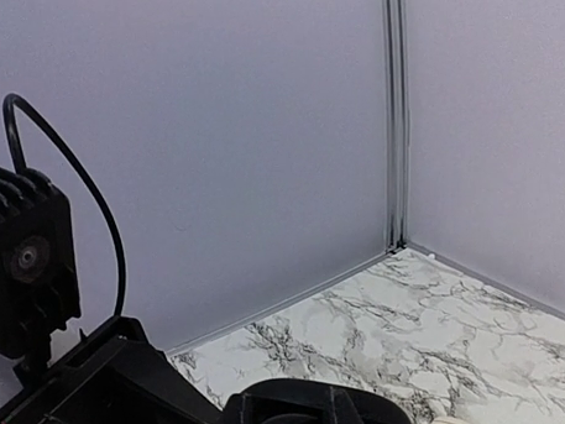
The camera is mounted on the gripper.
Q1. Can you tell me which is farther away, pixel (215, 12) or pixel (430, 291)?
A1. pixel (430, 291)

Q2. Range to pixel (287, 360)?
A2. around 22.2 in

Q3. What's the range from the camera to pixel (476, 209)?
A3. around 27.3 in

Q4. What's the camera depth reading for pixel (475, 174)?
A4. around 26.7 in

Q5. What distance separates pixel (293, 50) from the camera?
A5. around 24.8 in

